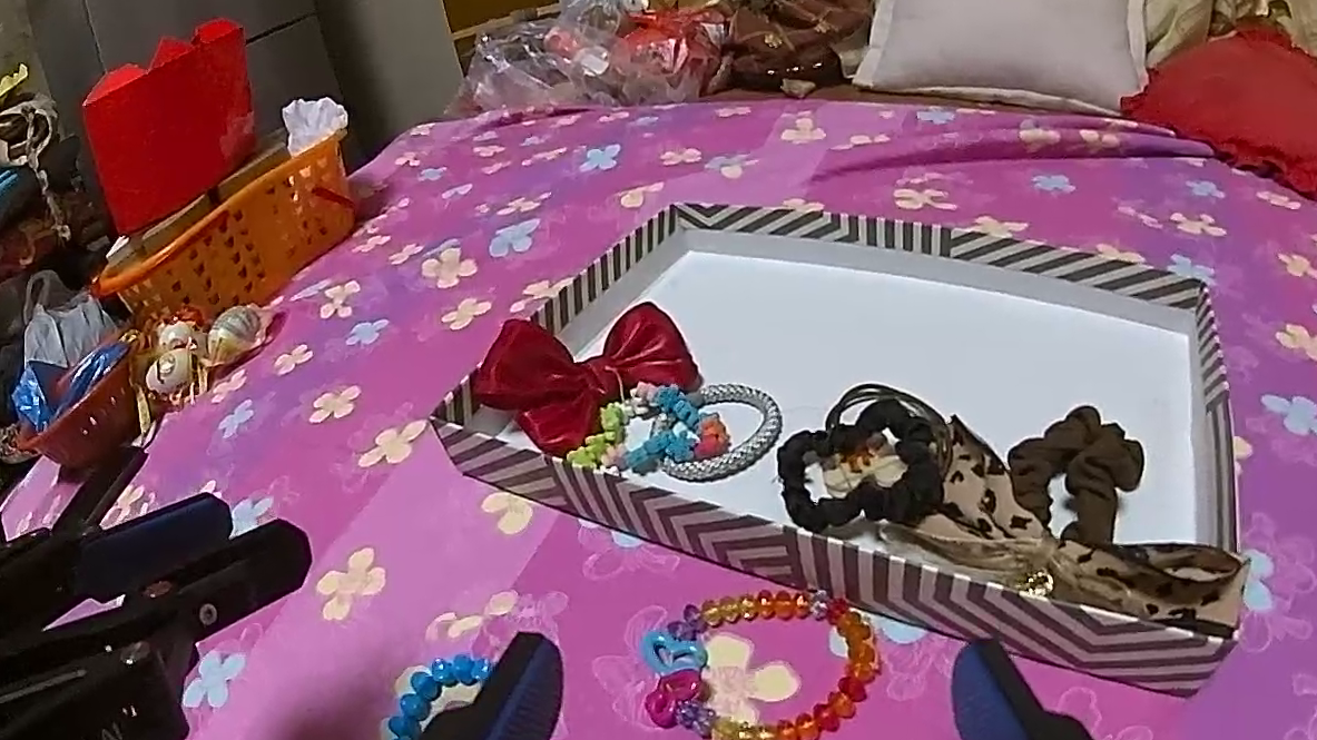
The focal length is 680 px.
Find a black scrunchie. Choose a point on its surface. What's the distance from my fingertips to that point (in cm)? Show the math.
Where the fingertips would meet: at (756, 655), depth ~ 12.9 cm
Black scrunchie: at (914, 496), depth ~ 22.7 cm
Forward = object depth - fingertip depth = 22.7 - 12.9 = 9.8 cm
Right of the fingertips ~ 5.5 cm
Down from the fingertips ~ -2.7 cm
Straight-line distance = sqrt(forward**2 + right**2 + down**2) = sqrt(9.8**2 + 5.5**2 + (-2.7)**2) = 11.6 cm
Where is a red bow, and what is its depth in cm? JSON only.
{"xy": [531, 376], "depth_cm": 31.0}
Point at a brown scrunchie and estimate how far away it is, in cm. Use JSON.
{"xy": [1100, 462], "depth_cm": 22.1}
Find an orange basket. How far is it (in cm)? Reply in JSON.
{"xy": [234, 250], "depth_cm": 49.6}
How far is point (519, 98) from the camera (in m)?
0.857
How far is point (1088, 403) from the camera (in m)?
0.285
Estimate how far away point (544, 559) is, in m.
0.265
